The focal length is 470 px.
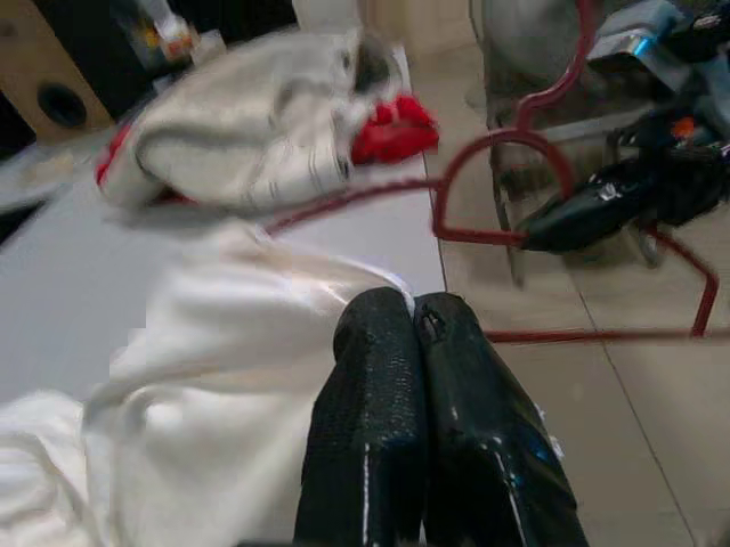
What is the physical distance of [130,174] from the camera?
62.1 cm

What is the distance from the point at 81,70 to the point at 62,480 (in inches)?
40.22

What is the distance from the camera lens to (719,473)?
2.751 ft

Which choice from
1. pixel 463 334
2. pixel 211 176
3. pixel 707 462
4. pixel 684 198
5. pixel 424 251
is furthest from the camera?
pixel 707 462

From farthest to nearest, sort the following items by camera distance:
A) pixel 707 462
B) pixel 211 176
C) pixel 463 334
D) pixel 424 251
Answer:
1. pixel 707 462
2. pixel 211 176
3. pixel 424 251
4. pixel 463 334

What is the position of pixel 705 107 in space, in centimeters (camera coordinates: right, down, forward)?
(16.6, -8.4, 22.1)

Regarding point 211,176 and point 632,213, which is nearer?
point 632,213

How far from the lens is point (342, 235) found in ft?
1.644

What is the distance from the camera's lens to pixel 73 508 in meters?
0.270

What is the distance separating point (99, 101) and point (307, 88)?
63.5 centimetres

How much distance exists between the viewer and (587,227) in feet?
0.809

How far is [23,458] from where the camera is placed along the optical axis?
11.85 inches

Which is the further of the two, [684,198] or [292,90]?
[292,90]

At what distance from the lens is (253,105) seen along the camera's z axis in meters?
0.631

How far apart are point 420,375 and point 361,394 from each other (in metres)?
0.011

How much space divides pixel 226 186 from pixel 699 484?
0.964m

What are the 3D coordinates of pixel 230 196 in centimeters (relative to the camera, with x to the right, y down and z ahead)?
(-16.6, -10.0, 56.4)

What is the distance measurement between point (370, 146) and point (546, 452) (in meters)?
0.571

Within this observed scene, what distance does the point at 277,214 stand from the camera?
568 millimetres

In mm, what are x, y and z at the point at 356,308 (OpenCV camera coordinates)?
(-2, 6, 85)

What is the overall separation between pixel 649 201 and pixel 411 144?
37.6 centimetres

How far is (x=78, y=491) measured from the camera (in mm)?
269
